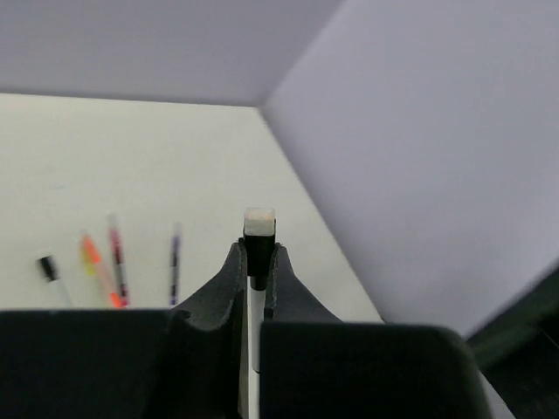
Between the spot at pixel <479, 209> and the spot at pixel <112, 361>, which is further from where the shot was taken?
spot at pixel <479, 209>
From the viewpoint of this shot, is the spot at pixel <300, 260> under 170cm away? Yes or no?
yes
Check whether the spot at pixel <546, 382> lies at a greater depth than the spot at pixel <378, 261>. Yes or no?
no
What distance separates the spot at pixel <475, 104> from the camera? Report lengths in centimeters. Just the number.
61.9
Please report the distance between the lens and the spot at pixel <31, 128>. Report lengths in centimeters. Just the number.
51.8
Length of the straight line joining the spot at pixel <300, 260> and the spot at pixel <546, 382>? Report lengths in centimeters. Just the number.
52.6
how far away is the spot at pixel <479, 209> from the spot at pixel <112, 361>
Report lengths in centimeters. Just the number.
73.6
